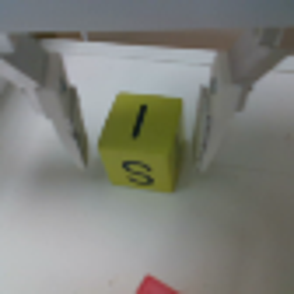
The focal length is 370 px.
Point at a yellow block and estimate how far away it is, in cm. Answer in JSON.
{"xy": [141, 141], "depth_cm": 16.6}
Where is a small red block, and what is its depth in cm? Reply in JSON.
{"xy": [152, 285], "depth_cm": 13.0}
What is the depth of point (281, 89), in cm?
22.2
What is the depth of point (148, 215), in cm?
18.4
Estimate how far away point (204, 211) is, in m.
0.182
